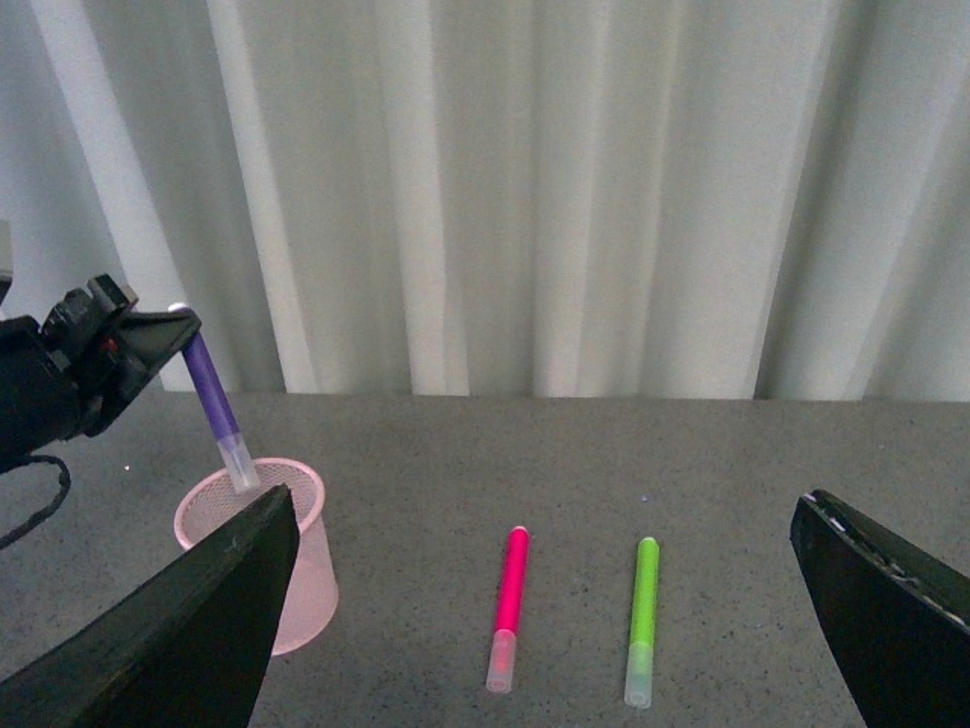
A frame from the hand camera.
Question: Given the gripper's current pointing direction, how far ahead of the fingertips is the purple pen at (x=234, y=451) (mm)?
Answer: approximately 205 mm

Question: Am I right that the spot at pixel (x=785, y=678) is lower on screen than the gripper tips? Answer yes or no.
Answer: yes

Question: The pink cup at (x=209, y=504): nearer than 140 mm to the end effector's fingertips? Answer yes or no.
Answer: no

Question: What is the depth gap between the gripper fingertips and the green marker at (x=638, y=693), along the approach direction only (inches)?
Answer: approximately 5.4 in

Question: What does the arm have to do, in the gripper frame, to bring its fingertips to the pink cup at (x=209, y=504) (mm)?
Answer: 173 mm left, 179 mm down and 195 mm forward

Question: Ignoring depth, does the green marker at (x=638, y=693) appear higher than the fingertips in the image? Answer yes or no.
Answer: no

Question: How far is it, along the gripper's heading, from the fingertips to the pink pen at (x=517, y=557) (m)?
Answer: approximately 0.237 m

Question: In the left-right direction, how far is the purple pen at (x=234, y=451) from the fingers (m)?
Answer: 0.155 m left

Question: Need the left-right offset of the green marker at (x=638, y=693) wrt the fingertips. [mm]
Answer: 83 mm right

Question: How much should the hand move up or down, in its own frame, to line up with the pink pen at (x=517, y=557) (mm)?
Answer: 267 mm down

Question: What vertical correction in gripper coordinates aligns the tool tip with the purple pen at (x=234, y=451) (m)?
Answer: 0.146 m down

